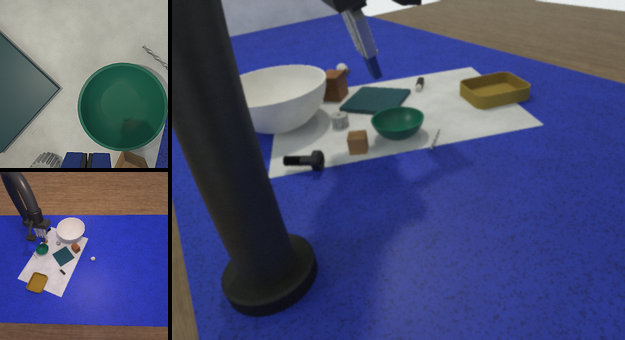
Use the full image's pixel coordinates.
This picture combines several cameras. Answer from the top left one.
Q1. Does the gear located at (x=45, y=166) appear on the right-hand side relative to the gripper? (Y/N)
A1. N.

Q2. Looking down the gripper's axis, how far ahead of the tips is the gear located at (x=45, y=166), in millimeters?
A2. 63 millimeters.

